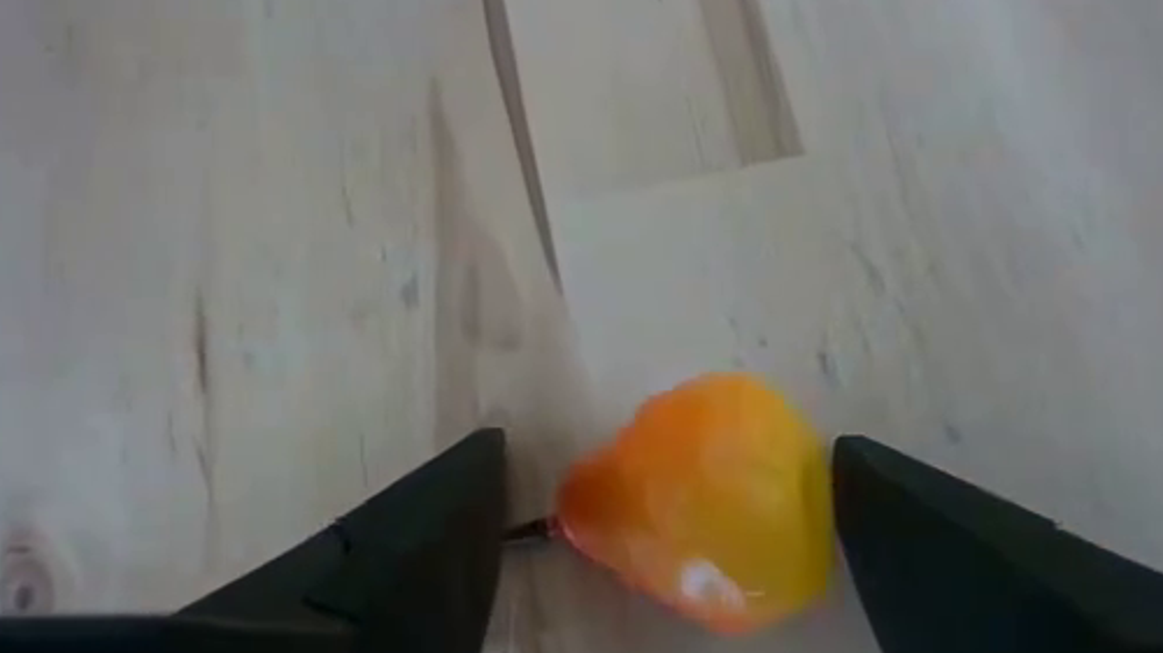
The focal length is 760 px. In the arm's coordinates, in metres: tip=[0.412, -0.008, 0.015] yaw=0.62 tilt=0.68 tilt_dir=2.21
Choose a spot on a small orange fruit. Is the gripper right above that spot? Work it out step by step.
Small orange fruit: pixel (701, 498)
Going straight down, the gripper lands at: (674, 463)
Offset right in the image ≈ 0.002 m
Offset up in the image ≈ -0.008 m
Image right, in the arm's axes = (cos(yaw), sin(yaw)) = (cos(0.62), sin(0.62)) = (0.814, 0.581)
Image up, in the arm's axes = (-sin(yaw), cos(yaw)) = (-0.581, 0.814)
Move = offset right · image right + offset up · image up = 0.002 · (0.814, 0.581) + (-0.008) · (-0.581, 0.814) = (0.006, -0.005) m
Goal = tip + move = (0.412, -0.008) + (0.006, -0.005) = (0.418, -0.013) m
Length of the move = √(0.006² + (-0.005)²) = 0.008 m
Lined up (within 0.02 m)? 0.008 < 0.02, so yes
